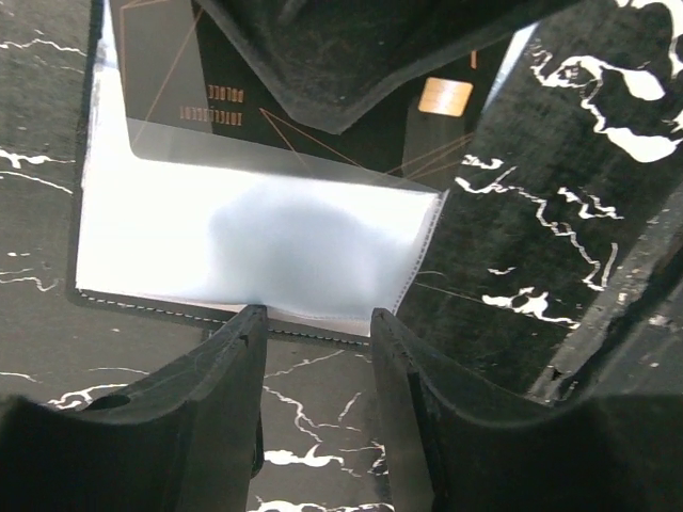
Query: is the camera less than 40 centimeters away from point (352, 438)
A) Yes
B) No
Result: A) Yes
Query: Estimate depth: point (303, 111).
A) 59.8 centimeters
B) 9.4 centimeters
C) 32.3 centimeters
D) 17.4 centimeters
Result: B) 9.4 centimeters
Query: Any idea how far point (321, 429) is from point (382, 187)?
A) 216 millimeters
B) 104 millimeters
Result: B) 104 millimeters
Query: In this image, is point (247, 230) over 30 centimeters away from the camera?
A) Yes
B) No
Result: B) No
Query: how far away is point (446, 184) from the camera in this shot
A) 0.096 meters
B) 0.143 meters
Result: B) 0.143 meters
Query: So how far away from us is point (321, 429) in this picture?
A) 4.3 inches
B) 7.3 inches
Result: B) 7.3 inches
